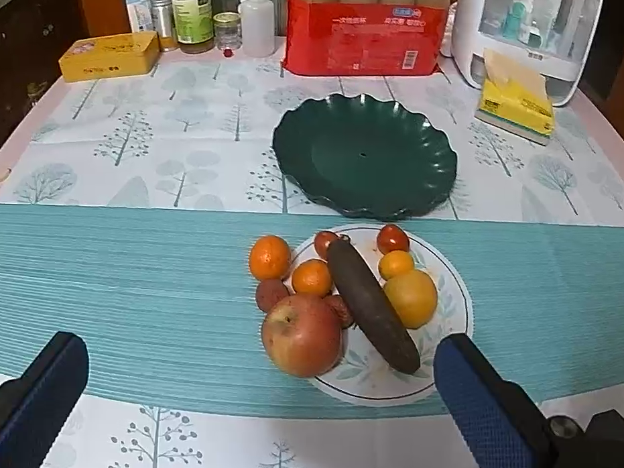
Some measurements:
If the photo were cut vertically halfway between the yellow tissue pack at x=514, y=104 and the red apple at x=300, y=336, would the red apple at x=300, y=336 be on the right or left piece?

left

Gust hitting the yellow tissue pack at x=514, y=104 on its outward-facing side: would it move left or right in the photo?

left

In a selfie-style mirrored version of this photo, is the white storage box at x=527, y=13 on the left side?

yes

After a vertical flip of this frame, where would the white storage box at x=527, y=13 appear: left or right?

right

